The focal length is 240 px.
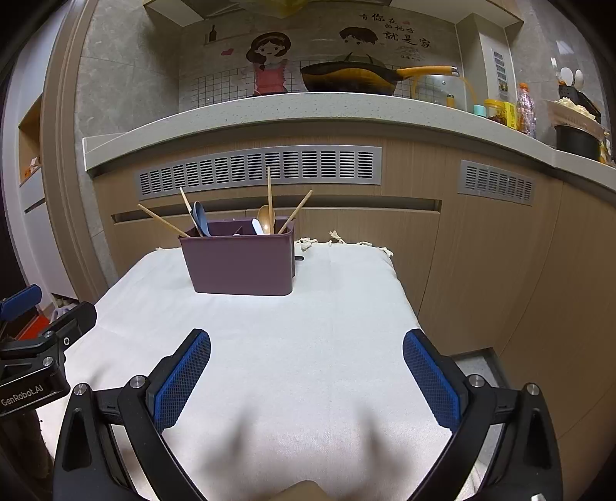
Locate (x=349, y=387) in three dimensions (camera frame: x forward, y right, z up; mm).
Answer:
(223, 45, -134)

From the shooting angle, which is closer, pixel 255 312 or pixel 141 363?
pixel 141 363

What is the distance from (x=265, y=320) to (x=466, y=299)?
58.1 centimetres

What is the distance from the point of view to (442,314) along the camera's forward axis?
0.602 meters

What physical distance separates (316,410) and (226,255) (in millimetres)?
250

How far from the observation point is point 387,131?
15.97 inches

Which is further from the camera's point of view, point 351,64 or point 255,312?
point 351,64

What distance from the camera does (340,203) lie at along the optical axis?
49.1 centimetres

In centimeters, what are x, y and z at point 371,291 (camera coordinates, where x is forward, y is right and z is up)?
(37.8, 10.6, -4.9)

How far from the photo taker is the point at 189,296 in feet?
1.234

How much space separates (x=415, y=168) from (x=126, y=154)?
0.686m

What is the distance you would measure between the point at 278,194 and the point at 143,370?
40.8 cm

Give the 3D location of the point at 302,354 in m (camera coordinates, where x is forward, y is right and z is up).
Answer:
(0.268, -0.005, -0.111)

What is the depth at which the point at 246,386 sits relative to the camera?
22.6 centimetres

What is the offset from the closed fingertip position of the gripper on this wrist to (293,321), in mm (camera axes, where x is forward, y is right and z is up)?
(191, -19, -47)

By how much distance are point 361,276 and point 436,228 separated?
236mm

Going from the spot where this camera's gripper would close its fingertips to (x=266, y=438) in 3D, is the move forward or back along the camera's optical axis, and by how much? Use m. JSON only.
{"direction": "forward", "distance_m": 0.043}

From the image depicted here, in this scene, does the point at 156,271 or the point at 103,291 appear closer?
the point at 156,271

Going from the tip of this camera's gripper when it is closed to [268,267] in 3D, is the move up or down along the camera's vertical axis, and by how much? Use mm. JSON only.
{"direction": "up", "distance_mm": 27}

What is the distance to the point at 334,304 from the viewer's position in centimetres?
35.4

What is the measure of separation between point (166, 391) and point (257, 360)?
0.209 metres

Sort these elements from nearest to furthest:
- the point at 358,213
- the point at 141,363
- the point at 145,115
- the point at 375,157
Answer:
the point at 141,363 < the point at 375,157 < the point at 358,213 < the point at 145,115

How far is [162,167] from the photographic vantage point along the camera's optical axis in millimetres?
456

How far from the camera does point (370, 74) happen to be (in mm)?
476

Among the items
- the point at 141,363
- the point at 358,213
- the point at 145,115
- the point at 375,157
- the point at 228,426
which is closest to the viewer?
the point at 228,426

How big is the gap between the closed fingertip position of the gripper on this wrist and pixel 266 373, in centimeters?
15.1

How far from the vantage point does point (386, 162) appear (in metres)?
0.435
